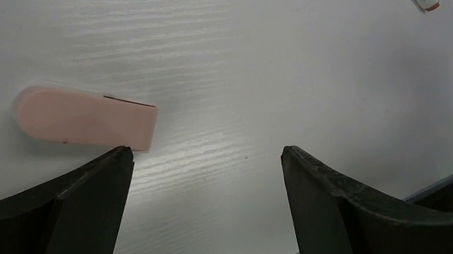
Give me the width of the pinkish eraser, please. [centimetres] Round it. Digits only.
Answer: 2
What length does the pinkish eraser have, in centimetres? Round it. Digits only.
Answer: 6
